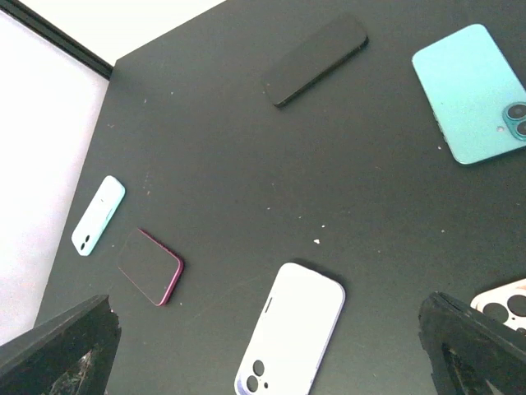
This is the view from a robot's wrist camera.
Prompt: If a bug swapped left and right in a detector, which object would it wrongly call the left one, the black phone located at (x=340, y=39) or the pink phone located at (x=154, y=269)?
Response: the black phone

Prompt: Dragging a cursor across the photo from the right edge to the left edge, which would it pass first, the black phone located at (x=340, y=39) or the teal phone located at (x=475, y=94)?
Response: the teal phone

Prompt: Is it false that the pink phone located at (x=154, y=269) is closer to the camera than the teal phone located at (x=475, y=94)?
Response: yes

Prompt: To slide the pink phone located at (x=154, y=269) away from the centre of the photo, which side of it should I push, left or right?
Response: right

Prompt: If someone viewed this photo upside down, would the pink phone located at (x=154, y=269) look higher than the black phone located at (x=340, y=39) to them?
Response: yes

